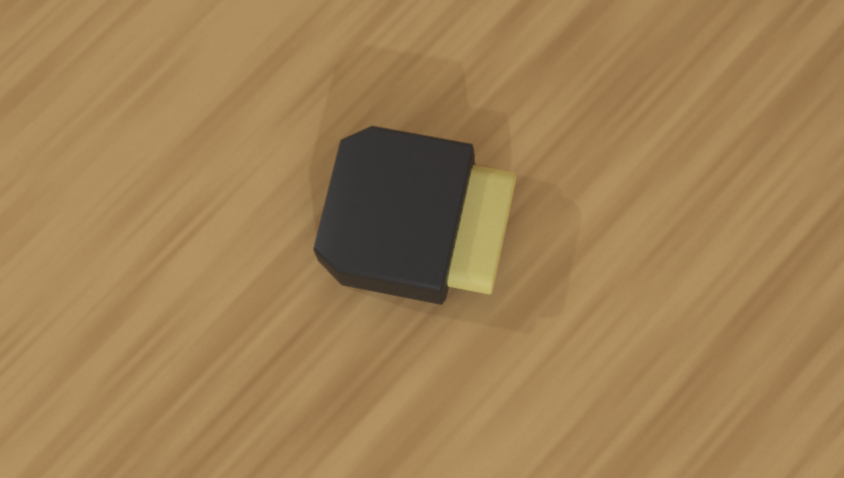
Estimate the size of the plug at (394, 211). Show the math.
Actual span ~ 3.8 cm
Endpoints: (325, 198), (504, 234)
Span in pixels = sqrt((504 - 325)**2 + (234 - 198)**2) = 183 px
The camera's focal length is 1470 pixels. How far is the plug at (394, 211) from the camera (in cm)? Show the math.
Distance = focal length * actual span / span in pixels = 1470 * 3.8 / 183 = 30.5 cm
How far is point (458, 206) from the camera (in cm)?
30.6
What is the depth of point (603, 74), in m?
0.327
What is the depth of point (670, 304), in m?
0.310
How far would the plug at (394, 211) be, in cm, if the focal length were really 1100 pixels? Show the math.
Distance = focal length * actual span / span in pixels = 1100 * 3.8 / 183 = 22.8 cm
